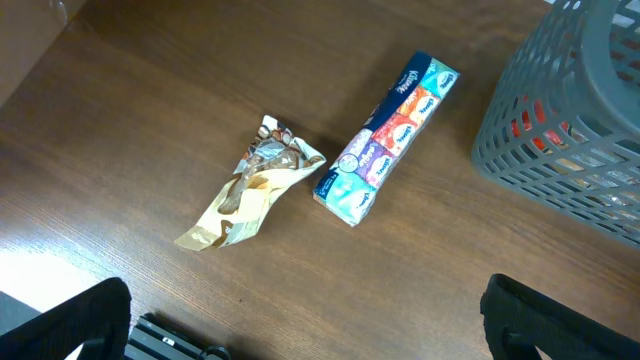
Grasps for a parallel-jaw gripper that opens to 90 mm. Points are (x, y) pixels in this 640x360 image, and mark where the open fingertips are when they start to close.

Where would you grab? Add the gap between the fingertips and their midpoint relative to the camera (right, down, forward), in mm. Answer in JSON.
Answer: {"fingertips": [[360, 119], [410, 154]], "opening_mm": 88, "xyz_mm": [92, -64, 470]}

